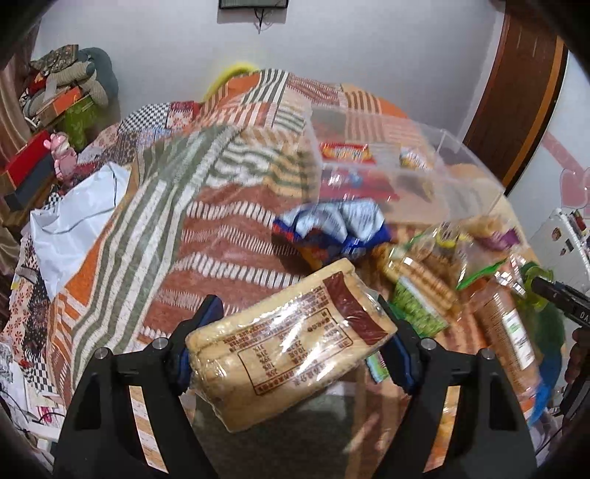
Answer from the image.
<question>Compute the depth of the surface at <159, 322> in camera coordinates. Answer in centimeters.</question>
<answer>roughly 15.0 centimetres</answer>
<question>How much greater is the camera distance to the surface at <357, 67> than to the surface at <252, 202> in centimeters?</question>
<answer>roughly 96.8 centimetres</answer>
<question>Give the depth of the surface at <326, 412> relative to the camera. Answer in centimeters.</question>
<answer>roughly 11.3 centimetres</answer>
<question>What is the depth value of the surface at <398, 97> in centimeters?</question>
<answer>roughly 140.7 centimetres</answer>
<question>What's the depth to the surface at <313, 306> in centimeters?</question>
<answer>roughly 7.6 centimetres</answer>
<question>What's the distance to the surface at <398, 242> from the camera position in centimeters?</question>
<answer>roughly 21.9 centimetres</answer>
